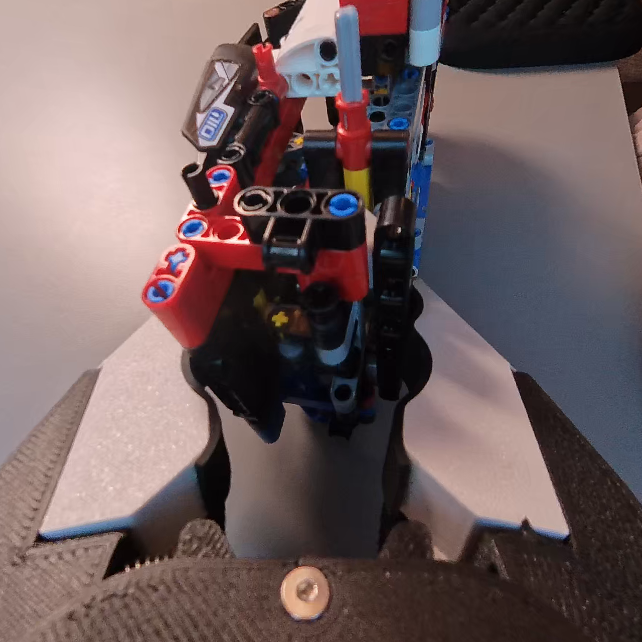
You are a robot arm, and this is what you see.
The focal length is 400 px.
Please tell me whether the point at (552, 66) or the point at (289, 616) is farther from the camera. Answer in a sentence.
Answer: In this photo, of the point at (552, 66) and the point at (289, 616), the more distant one is the point at (552, 66).
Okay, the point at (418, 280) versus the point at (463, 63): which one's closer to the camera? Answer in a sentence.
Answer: In the depth comparison of the point at (418, 280) and the point at (463, 63), the closer one is the point at (418, 280).
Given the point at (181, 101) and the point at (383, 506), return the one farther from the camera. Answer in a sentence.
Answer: Comparing the point at (383, 506) and the point at (181, 101), the more distant object is the point at (181, 101).
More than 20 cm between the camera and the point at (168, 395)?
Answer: No
